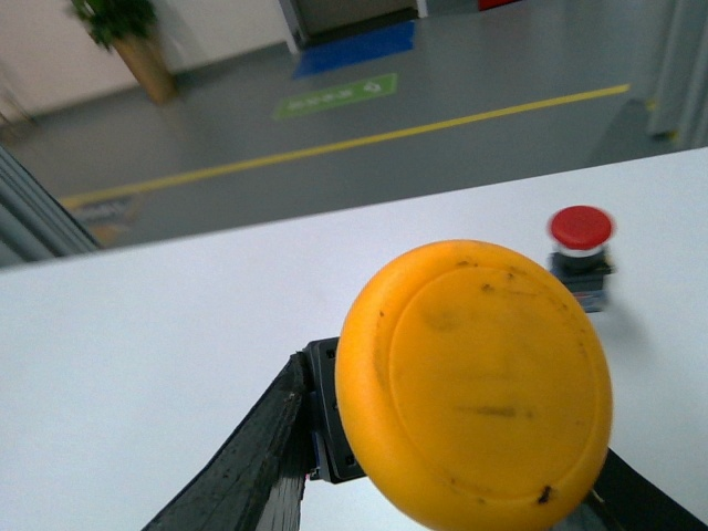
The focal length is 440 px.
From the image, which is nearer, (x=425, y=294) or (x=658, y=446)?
(x=425, y=294)

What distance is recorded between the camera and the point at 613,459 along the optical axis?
0.237ft

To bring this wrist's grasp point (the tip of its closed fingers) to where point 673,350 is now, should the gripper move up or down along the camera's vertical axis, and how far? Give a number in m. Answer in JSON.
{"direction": "down", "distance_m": 0.028}

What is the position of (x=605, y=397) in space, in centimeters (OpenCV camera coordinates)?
(3.5, 1.8, 6.1)

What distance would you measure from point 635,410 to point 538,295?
0.258 m

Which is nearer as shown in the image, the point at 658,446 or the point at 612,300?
the point at 658,446

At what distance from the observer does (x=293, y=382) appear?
0.085 meters

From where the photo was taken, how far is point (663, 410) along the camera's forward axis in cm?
25.8

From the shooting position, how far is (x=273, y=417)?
0.251 feet

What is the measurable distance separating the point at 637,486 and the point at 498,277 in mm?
40

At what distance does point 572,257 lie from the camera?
27.9cm

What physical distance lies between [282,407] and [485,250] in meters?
0.044

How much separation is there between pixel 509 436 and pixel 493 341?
12mm

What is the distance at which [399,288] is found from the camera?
2.37 inches

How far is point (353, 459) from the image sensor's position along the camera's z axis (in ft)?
0.275

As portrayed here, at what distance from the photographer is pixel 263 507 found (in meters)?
0.061

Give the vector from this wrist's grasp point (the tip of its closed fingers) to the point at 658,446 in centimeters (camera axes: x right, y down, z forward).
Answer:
(16.4, 7.7, 14.6)

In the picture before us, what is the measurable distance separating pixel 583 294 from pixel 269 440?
0.912 feet

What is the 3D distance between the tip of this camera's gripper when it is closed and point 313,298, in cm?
30.6

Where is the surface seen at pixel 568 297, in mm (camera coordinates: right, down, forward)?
(31, 4, 65)

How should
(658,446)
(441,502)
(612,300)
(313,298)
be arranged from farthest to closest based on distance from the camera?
(313,298), (612,300), (658,446), (441,502)

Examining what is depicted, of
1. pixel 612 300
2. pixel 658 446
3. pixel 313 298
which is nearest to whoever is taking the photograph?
pixel 658 446

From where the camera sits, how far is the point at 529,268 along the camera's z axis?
64 mm

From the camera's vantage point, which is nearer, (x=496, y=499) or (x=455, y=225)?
(x=496, y=499)

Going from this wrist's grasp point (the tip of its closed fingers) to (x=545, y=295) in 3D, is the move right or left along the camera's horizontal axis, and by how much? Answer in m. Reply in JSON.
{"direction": "right", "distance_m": 0.020}

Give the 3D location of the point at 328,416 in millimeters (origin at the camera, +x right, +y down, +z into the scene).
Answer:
(-5, 28, 85)

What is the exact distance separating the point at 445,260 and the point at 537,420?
0.024 metres
